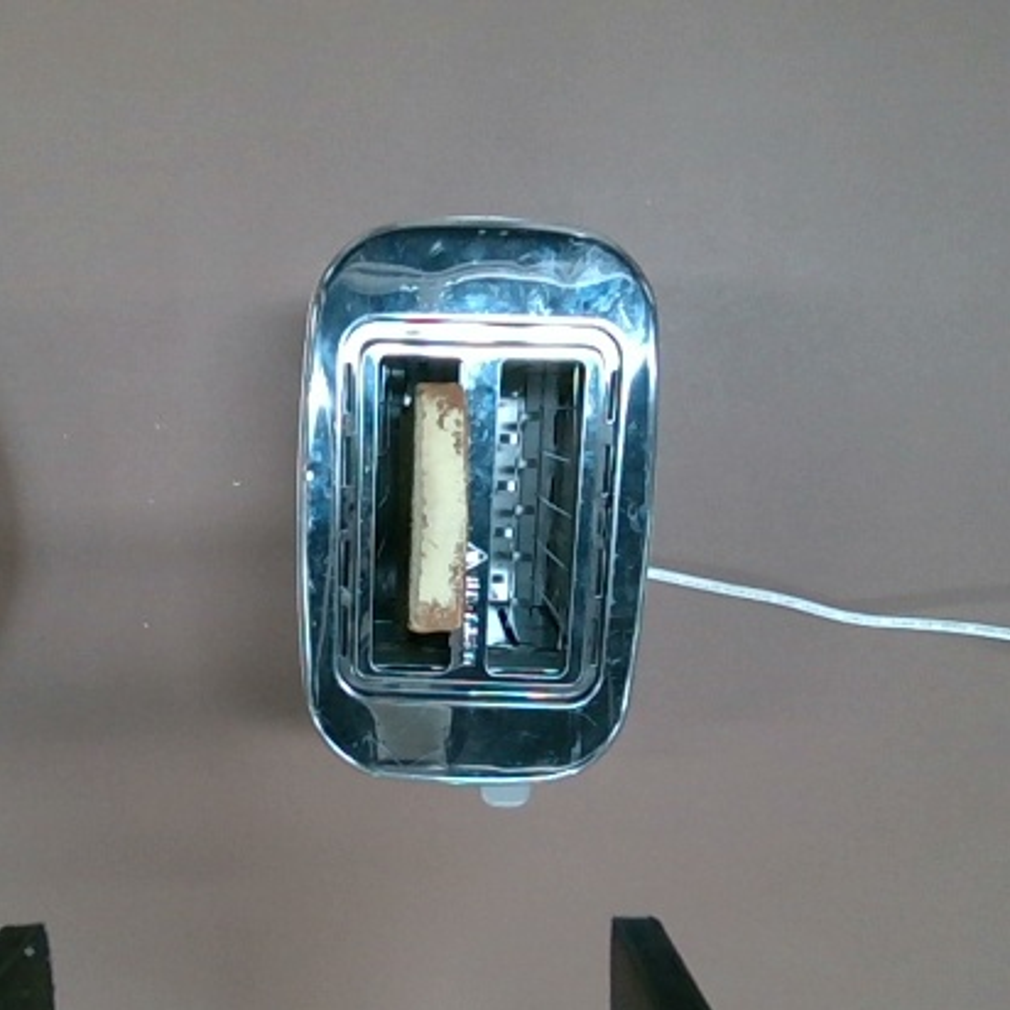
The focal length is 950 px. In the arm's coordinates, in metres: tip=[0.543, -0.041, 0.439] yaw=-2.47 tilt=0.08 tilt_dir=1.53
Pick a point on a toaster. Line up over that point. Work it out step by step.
Toaster: at (481, 565)
Spot straight below the gripper: (397, 615)
Error right in the picture ≈ 0.039 m
Error up in the picture ≈ 0.025 m
Picture right, in the arm's axes = (cos(yaw), sin(yaw)) = (cos(-2.47), sin(-2.47)) = (-0.783, -0.622)
Picture up, in the arm's axes = (-sin(yaw), cos(yaw)) = (0.622, -0.783)
Move = error right × picture right + error up × picture up = 0.039 × (-0.783, -0.622) + 0.025 × (0.622, -0.783) = (-0.015, -0.044) m
New position = tip + move = (0.543, -0.041) + (-0.015, -0.044) = (0.528, -0.085) m
Distance to move = √((-0.015)² + (-0.044)²) = 0.046 m
Lined up before moving (within 0.02 m)? 0.046 ≥ 0.02, so no
